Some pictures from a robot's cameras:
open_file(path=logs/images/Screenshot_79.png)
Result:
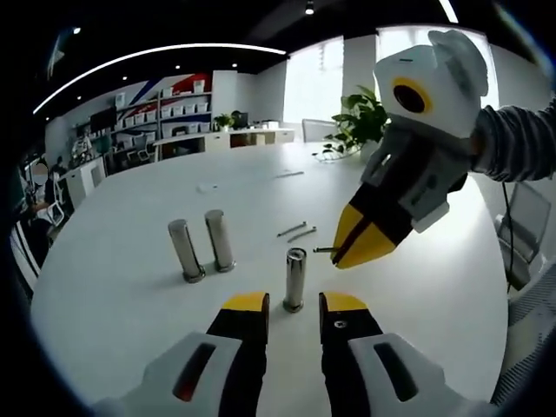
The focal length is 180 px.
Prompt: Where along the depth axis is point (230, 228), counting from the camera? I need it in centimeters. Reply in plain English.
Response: Point (230, 228) lies at roughly 25.7 centimetres from the camera.

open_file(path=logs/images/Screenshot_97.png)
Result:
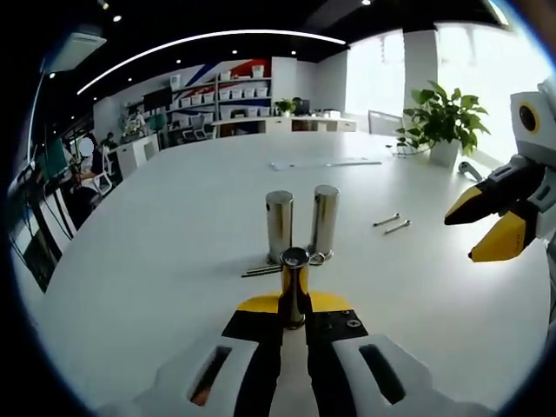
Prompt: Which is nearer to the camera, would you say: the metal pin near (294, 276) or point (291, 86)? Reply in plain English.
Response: From the camera's viewpoint, the closer of the metal pin near (294, 276) and point (291, 86) is the metal pin near (294, 276).

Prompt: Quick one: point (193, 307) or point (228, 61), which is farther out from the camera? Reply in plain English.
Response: As for point (228, 61) and point (193, 307), the farther away is point (228, 61).

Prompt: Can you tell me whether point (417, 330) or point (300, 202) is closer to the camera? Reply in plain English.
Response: In the comparison between point (417, 330) and point (300, 202), the closer to the camera is point (417, 330).

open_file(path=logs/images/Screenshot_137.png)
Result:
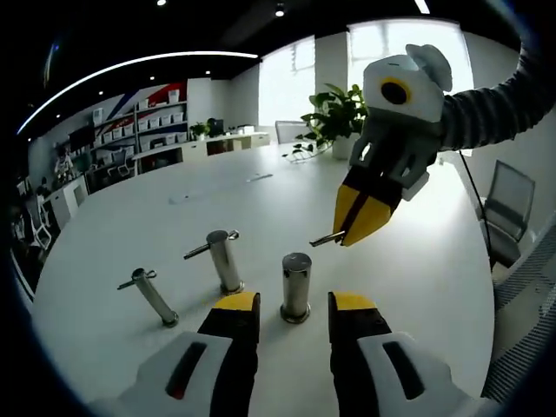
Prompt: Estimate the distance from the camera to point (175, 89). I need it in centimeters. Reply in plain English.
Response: The depth of point (175, 89) is 354.3 centimetres.

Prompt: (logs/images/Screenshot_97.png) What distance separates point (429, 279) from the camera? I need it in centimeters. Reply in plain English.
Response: Point (429, 279) sits 13.0 centimetres from the camera.

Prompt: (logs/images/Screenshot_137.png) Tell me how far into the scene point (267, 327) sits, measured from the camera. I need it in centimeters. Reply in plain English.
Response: From the lens, point (267, 327) is about 13.2 centimetres away.

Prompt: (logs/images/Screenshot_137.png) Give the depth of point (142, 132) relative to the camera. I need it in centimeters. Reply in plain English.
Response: Along the camera's viewing axis, point (142, 132) is 318.2 centimetres out.

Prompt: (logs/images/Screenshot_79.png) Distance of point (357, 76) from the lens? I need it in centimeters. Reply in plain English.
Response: Point (357, 76) appears at a camera distance of 210.3 centimetres.

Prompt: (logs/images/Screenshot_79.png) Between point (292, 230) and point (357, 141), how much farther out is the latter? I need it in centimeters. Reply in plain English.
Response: Compared with point (292, 230), point (357, 141) is farther from the lens by 40.9 centimetres.

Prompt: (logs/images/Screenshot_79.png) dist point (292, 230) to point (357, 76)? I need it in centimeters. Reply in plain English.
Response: As the crow flies, point (292, 230) to point (357, 76) is 299.1 centimetres.

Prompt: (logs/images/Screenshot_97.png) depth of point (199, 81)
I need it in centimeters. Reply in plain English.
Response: Judging by eye, point (199, 81) is 374.3 centimetres from the camera.

